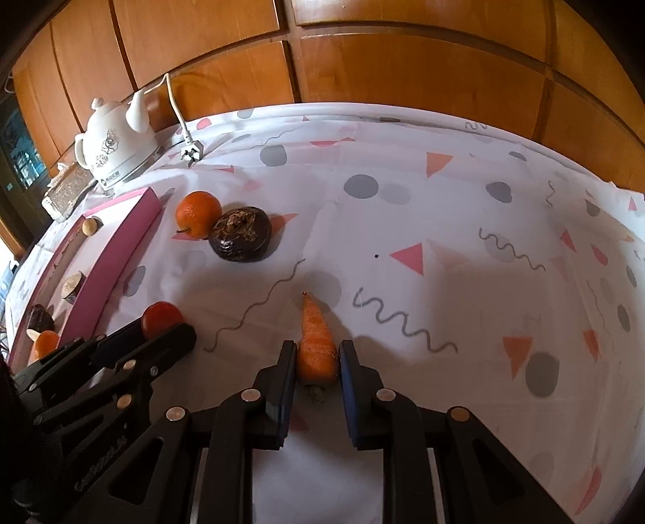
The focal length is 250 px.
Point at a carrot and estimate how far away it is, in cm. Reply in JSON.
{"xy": [317, 343], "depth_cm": 11.2}
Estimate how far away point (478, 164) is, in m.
0.176
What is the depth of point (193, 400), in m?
0.113
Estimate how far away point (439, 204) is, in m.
0.183
